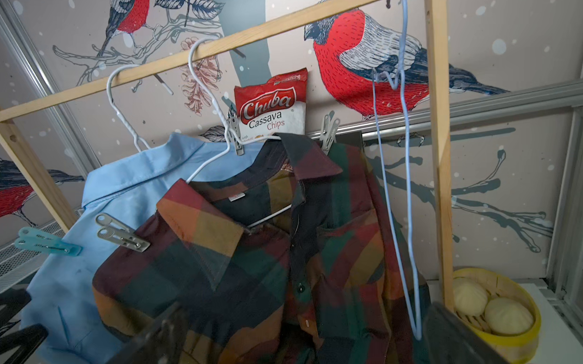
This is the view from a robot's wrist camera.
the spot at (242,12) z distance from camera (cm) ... 52
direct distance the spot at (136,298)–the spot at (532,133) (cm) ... 74
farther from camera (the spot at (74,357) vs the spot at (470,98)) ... spot at (470,98)
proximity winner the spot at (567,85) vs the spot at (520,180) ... spot at (567,85)
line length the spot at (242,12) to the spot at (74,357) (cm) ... 61
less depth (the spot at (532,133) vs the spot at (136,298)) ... spot at (136,298)
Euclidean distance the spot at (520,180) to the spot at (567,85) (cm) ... 20
